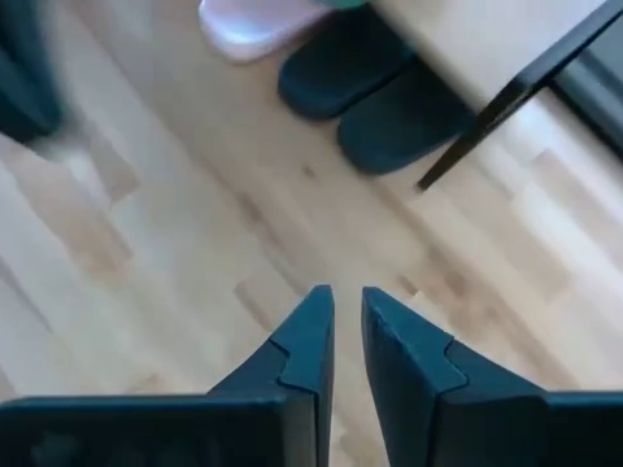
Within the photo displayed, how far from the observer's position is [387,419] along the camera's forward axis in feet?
0.28

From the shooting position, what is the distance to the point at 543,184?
0.44m

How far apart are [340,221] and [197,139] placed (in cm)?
15.8

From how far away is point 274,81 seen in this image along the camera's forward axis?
17.06 inches

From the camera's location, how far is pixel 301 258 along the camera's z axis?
15.26 inches

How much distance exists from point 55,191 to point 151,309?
0.459ft

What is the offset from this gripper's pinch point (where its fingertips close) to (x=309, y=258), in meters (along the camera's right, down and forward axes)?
(-0.014, 0.005, 0.279)

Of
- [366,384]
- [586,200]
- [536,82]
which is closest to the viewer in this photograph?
[536,82]

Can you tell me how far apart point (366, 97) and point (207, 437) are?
0.41 m

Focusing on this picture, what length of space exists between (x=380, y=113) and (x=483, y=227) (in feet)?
0.50

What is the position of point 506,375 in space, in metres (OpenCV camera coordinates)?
(0.030, 0.022, 0.064)

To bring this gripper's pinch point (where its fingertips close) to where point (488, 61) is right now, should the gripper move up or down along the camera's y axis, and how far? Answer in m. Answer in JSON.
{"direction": "up", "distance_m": 0.138}

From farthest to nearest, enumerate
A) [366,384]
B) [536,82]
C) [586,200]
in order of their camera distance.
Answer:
[586,200] → [366,384] → [536,82]

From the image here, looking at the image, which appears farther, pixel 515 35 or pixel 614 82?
pixel 614 82

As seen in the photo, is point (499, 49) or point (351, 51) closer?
point (499, 49)

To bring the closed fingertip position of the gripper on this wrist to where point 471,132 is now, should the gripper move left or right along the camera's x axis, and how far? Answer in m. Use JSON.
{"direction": "right", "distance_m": 0.108}

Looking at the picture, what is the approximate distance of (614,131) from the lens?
17.63 inches

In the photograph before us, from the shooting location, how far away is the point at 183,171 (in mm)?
398

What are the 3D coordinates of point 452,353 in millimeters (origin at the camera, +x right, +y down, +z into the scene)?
(24, 20, 70)

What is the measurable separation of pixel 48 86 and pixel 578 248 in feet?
1.51

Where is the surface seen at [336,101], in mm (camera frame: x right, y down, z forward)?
(24, -125, 401)

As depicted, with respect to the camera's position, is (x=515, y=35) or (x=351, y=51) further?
(x=351, y=51)

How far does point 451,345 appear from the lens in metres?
0.07

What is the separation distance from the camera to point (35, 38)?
126 millimetres

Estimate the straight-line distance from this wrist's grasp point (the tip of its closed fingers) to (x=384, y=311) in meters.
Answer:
0.02

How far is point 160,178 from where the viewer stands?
39.4 centimetres

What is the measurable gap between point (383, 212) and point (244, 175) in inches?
5.40
